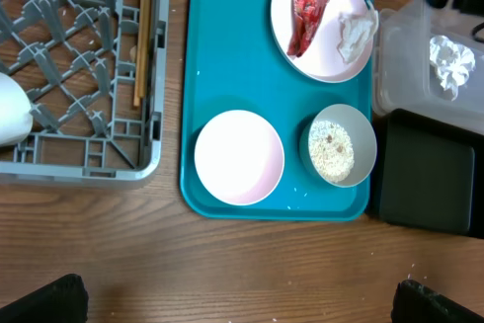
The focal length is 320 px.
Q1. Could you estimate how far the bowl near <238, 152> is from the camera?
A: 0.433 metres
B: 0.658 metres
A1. A

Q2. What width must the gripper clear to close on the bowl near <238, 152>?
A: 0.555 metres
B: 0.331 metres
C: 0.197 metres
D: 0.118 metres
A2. D

